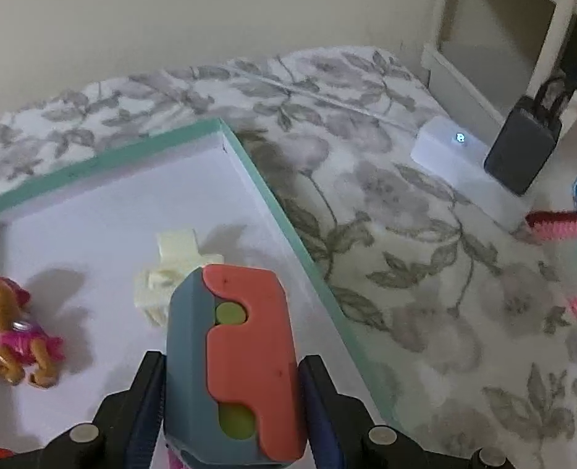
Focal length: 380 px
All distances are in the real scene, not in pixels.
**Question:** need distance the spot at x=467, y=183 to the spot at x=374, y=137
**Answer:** That's roughly 0.093m.

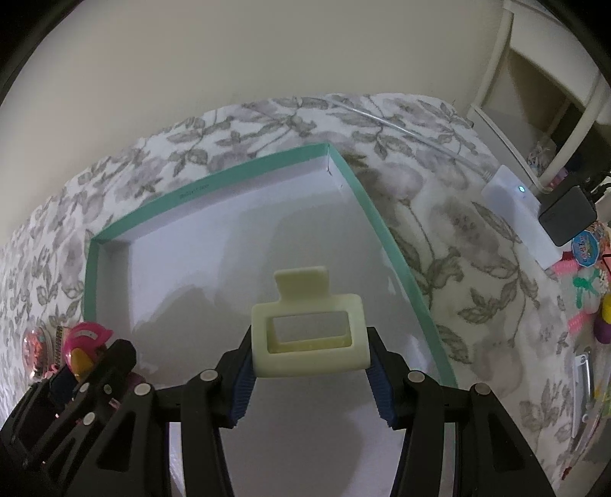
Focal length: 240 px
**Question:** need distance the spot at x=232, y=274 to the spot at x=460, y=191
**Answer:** That's roughly 0.218m.

